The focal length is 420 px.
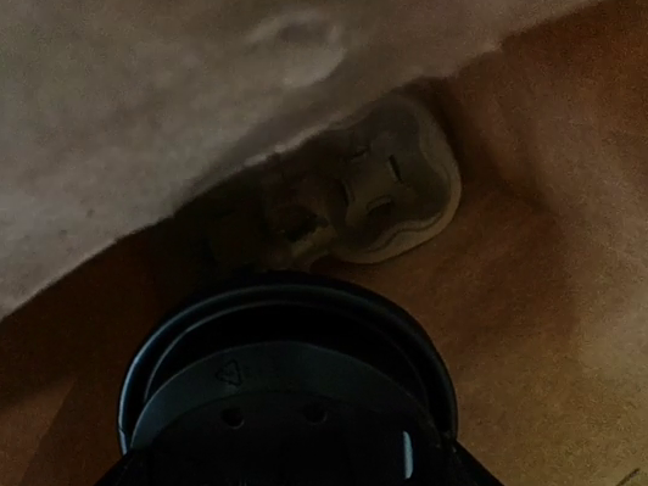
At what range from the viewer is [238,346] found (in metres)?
0.080

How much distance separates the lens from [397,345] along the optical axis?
0.306 ft

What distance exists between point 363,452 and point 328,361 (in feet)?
0.069

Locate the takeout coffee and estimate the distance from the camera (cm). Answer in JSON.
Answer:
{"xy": [289, 417], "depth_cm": 7.8}

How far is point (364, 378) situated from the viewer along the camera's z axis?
7.9 centimetres

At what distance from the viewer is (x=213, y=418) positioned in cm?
7.7

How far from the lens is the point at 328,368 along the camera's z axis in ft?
0.260

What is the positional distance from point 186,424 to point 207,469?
0.011m

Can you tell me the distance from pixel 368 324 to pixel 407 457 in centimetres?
3.1

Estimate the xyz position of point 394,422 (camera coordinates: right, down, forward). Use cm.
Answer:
(1.5, 3.6, 7.9)

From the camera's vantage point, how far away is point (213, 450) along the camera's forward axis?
0.251ft

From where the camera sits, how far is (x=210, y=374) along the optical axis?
78 millimetres

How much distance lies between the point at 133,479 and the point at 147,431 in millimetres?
12

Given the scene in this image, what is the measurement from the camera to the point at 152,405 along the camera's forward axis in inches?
3.02

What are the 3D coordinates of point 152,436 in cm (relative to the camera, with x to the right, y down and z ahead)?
(-3.5, 4.0, 7.6)
